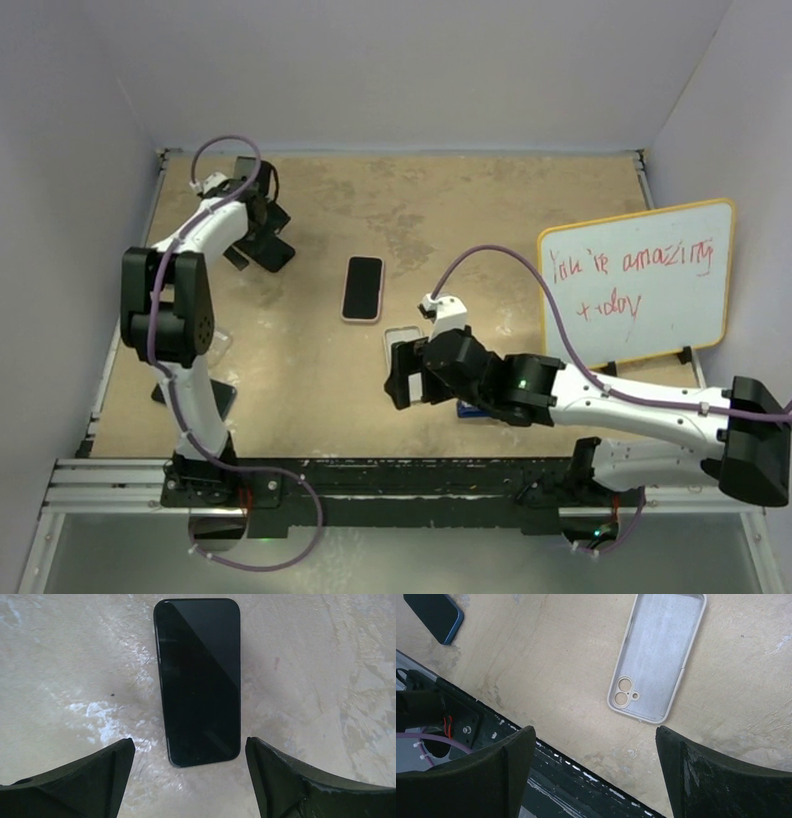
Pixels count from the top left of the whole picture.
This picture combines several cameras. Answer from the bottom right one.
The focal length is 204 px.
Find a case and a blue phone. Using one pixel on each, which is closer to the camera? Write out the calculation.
Case: pixel (657, 655), depth: about 23.8 cm
Blue phone: pixel (434, 615), depth: about 35.0 cm
Comparison: 23.8 < 35.0
Closer: case
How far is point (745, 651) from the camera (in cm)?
20.8
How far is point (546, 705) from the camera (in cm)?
29.9
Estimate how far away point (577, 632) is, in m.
0.270
